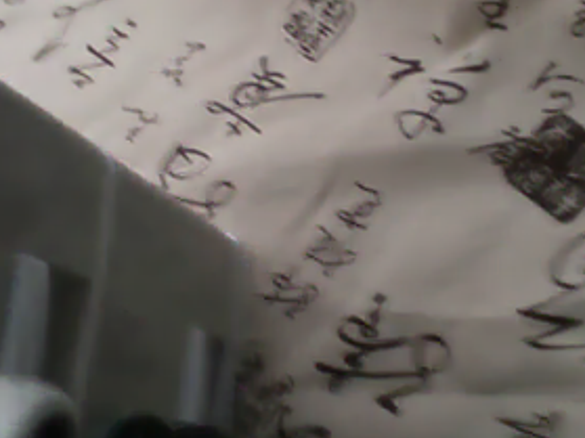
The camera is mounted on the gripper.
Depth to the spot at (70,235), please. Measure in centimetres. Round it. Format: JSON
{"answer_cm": 24}

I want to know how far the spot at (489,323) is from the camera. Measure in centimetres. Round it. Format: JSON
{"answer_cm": 32}

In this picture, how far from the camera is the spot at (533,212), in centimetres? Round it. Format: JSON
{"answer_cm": 33}

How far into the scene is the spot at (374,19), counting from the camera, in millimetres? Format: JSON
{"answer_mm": 367}

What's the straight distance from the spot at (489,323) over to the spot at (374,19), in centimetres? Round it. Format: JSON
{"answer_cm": 13}

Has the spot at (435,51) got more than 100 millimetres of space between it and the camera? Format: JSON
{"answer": true}

